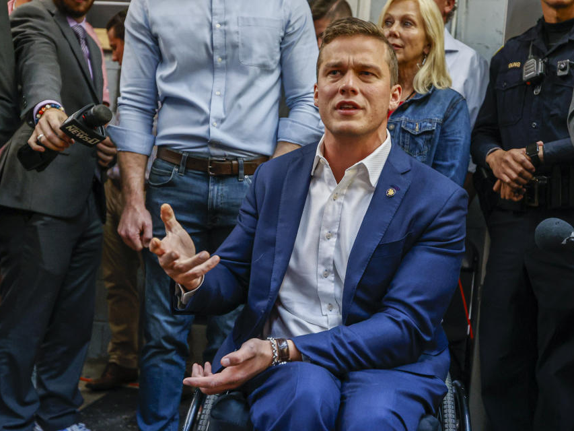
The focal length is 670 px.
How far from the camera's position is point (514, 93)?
266cm

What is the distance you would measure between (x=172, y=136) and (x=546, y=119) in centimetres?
141

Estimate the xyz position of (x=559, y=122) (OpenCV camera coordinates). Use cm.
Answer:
(102, -34, 250)

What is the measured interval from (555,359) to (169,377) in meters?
1.40

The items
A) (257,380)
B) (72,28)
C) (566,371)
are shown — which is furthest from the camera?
(72,28)

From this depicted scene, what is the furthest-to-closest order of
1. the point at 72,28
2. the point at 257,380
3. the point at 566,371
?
the point at 72,28
the point at 566,371
the point at 257,380

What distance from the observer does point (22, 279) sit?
2.60 m

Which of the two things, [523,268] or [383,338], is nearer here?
[383,338]

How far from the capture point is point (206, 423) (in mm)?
1692

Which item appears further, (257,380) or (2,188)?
(2,188)

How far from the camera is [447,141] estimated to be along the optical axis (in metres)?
2.58

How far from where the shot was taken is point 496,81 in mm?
2761

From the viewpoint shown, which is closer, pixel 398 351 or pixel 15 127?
pixel 398 351

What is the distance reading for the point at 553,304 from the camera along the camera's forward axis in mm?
2417

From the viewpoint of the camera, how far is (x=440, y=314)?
1.74 metres

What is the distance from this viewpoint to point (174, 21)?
8.12 feet

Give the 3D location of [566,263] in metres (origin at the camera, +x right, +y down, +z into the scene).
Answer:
(0.99, 0.17, 2.39)

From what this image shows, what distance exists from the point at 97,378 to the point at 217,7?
215 centimetres

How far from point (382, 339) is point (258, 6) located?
143 cm

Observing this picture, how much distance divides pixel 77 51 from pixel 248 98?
0.78m

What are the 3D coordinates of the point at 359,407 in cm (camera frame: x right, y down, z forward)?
(16, 43, 151)

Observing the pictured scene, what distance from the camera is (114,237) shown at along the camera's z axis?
12.3ft

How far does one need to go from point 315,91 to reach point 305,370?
2.99ft
